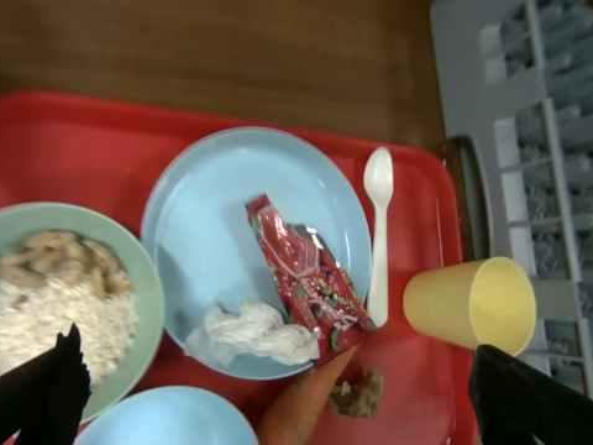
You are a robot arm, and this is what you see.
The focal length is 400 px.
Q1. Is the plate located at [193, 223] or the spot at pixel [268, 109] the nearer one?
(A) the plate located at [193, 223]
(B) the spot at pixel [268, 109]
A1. (A) the plate located at [193, 223]

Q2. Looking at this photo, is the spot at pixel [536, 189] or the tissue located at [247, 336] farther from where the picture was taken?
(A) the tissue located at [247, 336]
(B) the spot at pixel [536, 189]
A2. (B) the spot at pixel [536, 189]

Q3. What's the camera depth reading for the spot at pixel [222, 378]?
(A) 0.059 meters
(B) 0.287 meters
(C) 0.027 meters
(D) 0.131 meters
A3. (B) 0.287 meters

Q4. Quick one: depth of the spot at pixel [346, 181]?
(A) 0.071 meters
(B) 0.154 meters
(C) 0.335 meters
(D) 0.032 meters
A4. (C) 0.335 meters

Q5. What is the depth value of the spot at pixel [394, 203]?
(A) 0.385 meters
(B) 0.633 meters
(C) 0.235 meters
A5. (A) 0.385 meters

